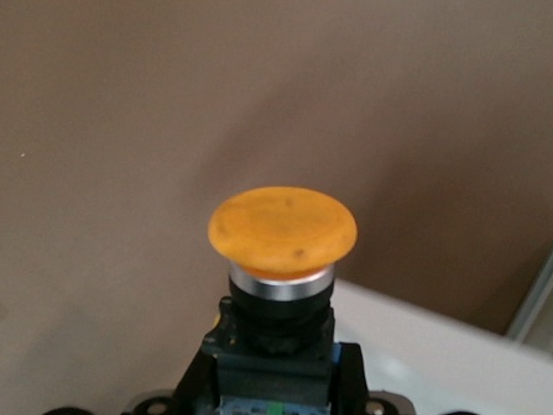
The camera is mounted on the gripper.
Question: Depth to the orange cap seen at (281, 230), please. Report lengths in centimeters. Answer in a sentence.
Answer: The depth of the orange cap seen at (281, 230) is 13.0 cm.

Question: Distance, point (108, 374) to point (422, 22) (centimeters)? Answer in a sentence.
Answer: The segment joining point (108, 374) and point (422, 22) has a length of 54.4 cm.

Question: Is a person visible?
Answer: No, nobody is visible.

Question: At what distance from the camera does point (152, 264) appear (centimeters)? Answer in a sentence.
Answer: The estimated depth of point (152, 264) from the camera is 54.3 cm.

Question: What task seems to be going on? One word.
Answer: Pressing

Question: point (108, 374) further from lens than point (527, 51)
Reply YES or NO.
Answer: YES

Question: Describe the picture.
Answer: A slightly blurry view shows a round orange mushroom-shaped button with a silver collar on a black base, in front of a plain brownish surface with a white edge at the lower right.

